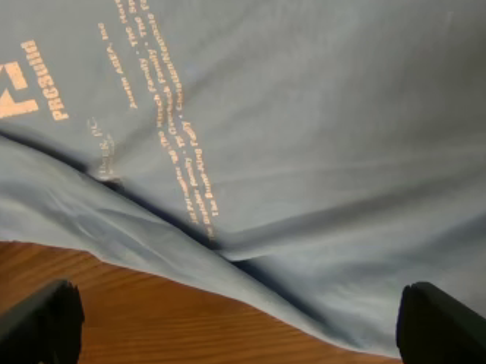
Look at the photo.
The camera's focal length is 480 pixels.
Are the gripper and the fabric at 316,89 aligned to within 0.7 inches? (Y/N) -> N
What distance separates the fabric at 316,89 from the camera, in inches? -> 10.0 inches or so.
